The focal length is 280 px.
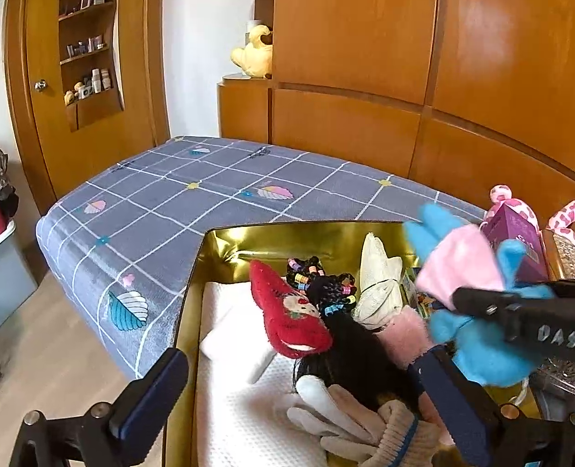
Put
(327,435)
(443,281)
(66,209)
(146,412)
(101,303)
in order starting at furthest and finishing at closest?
1. (66,209)
2. (101,303)
3. (443,281)
4. (327,435)
5. (146,412)

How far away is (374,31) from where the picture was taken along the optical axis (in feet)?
1.494

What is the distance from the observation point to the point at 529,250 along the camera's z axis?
0.681 ft

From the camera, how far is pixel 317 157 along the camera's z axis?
0.638m

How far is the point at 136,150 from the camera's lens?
1.670 metres

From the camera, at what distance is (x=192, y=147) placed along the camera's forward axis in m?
0.736

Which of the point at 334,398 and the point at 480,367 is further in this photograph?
the point at 334,398

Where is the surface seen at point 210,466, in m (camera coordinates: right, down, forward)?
(-0.060, 0.165, 0.146)

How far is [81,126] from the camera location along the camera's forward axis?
4.214 feet

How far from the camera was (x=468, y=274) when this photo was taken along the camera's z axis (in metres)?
0.171

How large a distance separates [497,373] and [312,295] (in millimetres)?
174

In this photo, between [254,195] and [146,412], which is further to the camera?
[254,195]

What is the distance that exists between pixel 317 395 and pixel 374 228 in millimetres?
218

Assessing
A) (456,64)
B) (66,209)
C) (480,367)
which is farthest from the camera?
(66,209)

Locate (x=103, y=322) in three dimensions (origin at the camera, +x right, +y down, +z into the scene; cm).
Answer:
(-23.1, 10.2, 28.2)

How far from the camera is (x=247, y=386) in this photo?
0.204m

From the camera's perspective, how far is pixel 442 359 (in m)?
0.086

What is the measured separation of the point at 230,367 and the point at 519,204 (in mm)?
413

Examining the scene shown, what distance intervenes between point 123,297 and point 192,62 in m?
1.620

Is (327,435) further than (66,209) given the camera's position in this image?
No

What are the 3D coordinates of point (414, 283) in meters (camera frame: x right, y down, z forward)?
(0.132, 0.050, 0.268)

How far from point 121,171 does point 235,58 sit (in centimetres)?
48.5

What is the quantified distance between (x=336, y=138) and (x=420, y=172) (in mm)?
212
